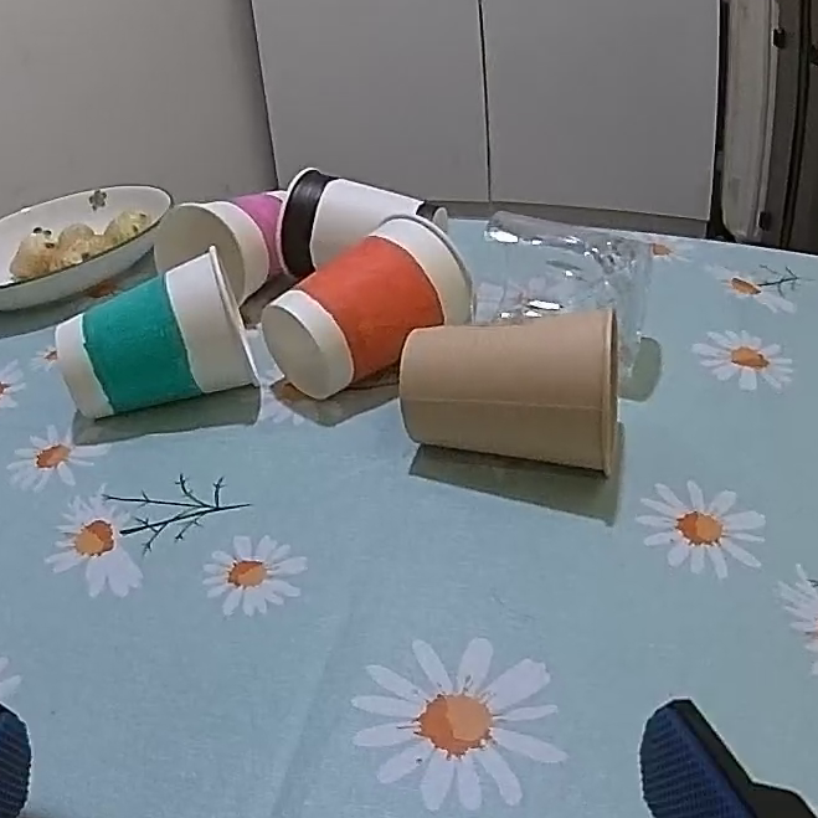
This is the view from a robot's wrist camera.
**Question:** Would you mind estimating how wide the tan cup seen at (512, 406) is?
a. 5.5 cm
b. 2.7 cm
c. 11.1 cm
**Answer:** a.

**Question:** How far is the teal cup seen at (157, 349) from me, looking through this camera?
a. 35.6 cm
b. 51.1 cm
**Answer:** a.

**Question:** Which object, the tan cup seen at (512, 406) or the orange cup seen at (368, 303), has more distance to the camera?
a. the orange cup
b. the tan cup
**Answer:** a.

